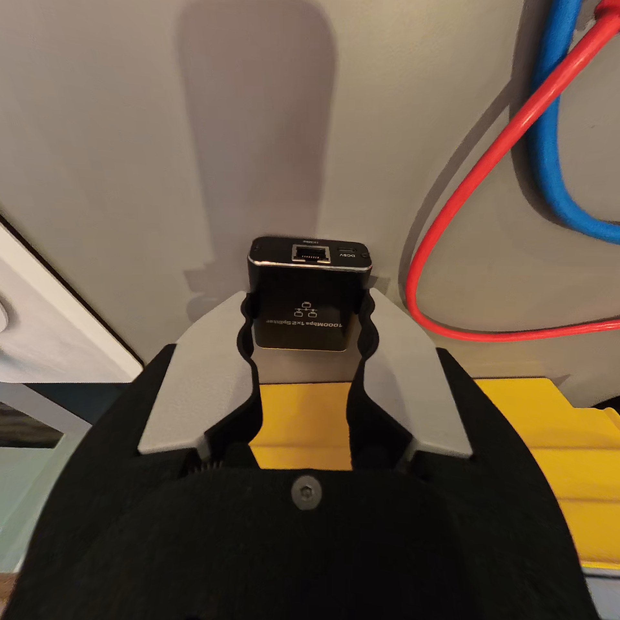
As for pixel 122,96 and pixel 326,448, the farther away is pixel 326,448.
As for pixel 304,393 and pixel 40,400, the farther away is pixel 40,400.
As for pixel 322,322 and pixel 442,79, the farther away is pixel 322,322.
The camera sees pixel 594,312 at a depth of 14.6 cm.
